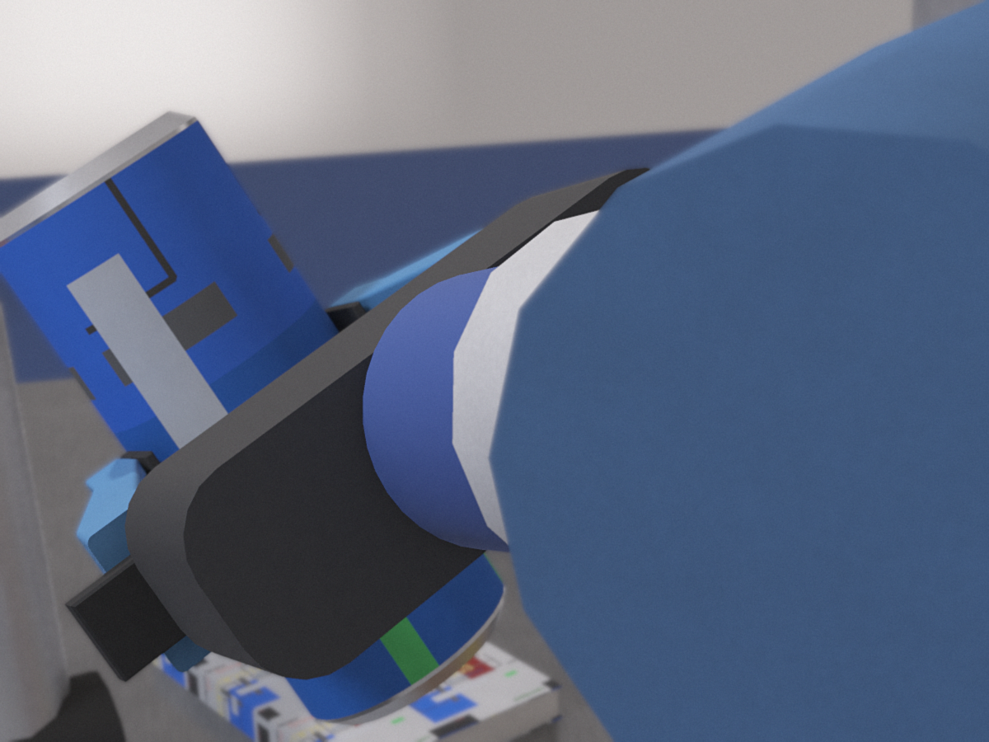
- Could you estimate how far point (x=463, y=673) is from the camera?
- 100.1 centimeters
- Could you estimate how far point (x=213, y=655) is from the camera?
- 102.9 centimeters
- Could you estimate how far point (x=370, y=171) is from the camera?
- 498.4 centimeters
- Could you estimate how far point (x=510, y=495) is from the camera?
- 17.2 centimeters
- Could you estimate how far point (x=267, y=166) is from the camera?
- 507.5 centimeters
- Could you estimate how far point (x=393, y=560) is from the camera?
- 28.6 centimeters
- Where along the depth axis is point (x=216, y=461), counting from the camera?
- 28.0 centimeters
